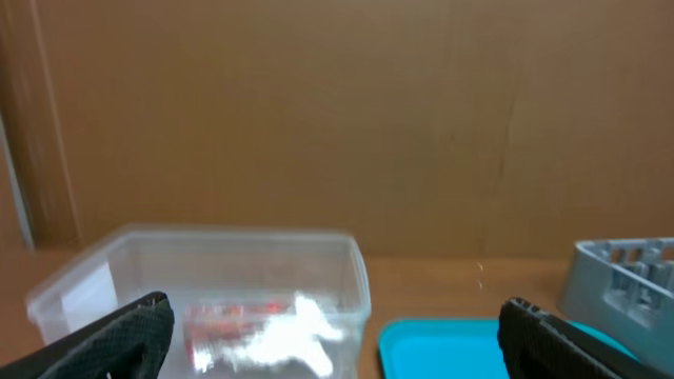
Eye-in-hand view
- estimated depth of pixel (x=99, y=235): 63.6 cm.
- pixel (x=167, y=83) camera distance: 56.8 cm.
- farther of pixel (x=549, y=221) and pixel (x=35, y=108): Pixel (x=549, y=221).
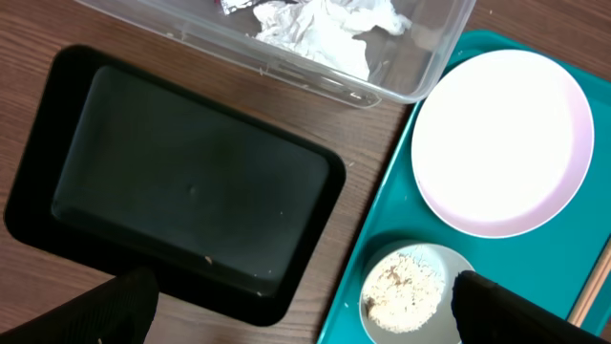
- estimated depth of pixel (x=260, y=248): 33.1 cm.
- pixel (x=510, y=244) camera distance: 34.3 cm.
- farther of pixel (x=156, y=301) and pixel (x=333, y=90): Pixel (x=333, y=90).
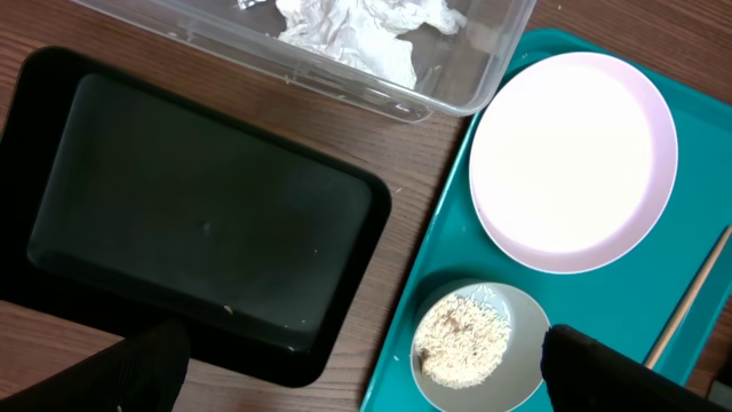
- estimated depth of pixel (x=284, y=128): 30.7 cm.
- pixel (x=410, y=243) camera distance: 33.4 cm.
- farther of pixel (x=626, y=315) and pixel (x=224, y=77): Pixel (x=626, y=315).
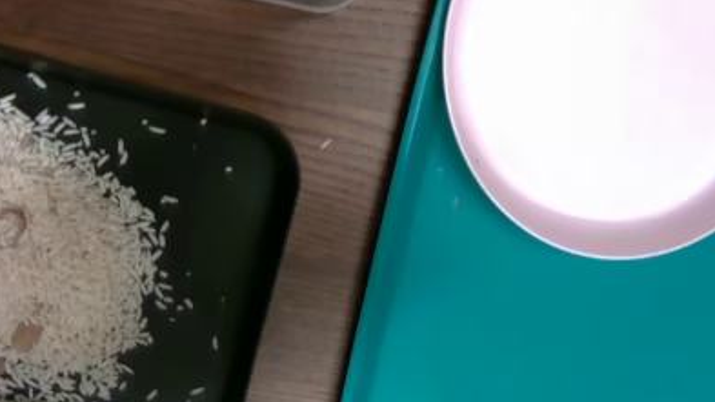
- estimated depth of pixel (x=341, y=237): 29.0 cm.
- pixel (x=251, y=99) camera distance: 27.6 cm.
